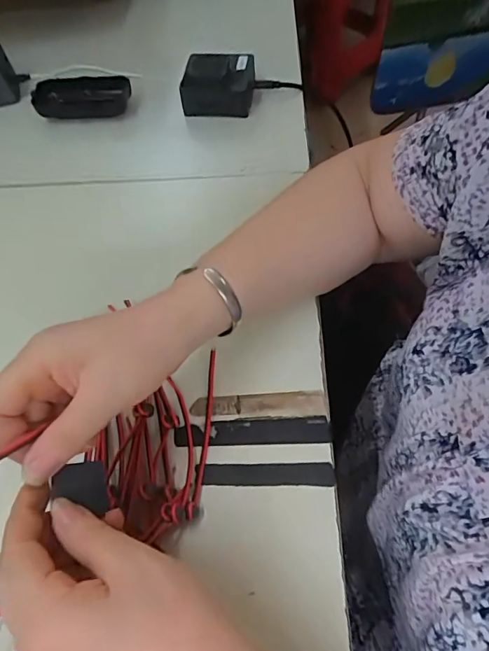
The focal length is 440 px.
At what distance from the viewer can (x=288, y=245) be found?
34.2 cm

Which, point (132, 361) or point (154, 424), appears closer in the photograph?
point (132, 361)

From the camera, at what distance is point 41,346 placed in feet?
0.789

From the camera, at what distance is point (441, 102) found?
121.9 cm

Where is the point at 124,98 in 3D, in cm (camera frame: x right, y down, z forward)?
(-14.0, -26.6, 51.1)

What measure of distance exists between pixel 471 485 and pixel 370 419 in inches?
11.40

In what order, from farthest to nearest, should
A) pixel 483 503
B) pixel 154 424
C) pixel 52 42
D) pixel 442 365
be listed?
pixel 52 42, pixel 154 424, pixel 442 365, pixel 483 503

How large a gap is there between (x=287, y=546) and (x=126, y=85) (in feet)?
1.672

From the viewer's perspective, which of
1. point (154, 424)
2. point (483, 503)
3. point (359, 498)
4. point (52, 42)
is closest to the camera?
point (483, 503)

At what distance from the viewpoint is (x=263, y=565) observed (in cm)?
28.6

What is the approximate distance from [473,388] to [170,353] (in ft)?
0.579

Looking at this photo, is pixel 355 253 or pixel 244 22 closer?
pixel 355 253

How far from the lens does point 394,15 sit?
0.999 metres

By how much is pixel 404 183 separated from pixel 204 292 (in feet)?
0.539

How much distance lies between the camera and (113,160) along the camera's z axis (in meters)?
0.558

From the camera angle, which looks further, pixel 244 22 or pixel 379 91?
pixel 379 91

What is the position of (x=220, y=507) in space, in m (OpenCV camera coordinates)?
(-0.017, 0.127, 0.304)

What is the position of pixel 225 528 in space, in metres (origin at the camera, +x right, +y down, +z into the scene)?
(-0.013, 0.139, 0.299)

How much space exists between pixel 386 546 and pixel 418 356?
15.9 centimetres

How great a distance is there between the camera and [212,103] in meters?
0.479

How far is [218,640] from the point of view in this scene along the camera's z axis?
178mm

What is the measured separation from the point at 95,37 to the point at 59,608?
801 mm

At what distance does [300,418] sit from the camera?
328 millimetres
